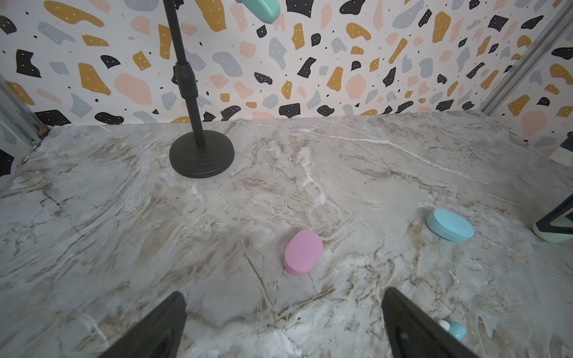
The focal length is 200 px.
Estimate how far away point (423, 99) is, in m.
0.59
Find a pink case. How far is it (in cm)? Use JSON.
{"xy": [303, 251], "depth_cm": 25.8}
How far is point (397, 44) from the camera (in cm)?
45.8
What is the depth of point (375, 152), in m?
0.45
